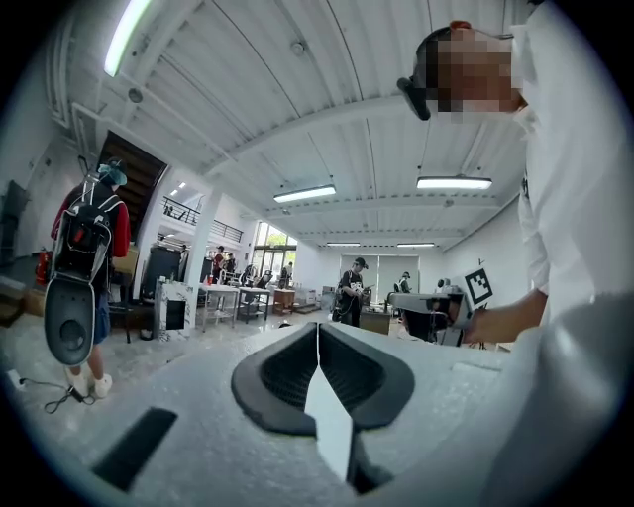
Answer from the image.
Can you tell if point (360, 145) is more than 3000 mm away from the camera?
No.
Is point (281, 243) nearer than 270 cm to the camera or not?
No.
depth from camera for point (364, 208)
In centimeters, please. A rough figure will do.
About 293 cm.
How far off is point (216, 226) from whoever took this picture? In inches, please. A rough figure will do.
Approximately 218 in.
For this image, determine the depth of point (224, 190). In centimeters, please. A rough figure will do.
I'd say 267 cm.
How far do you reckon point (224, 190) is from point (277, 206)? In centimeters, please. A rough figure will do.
Just about 135 cm.
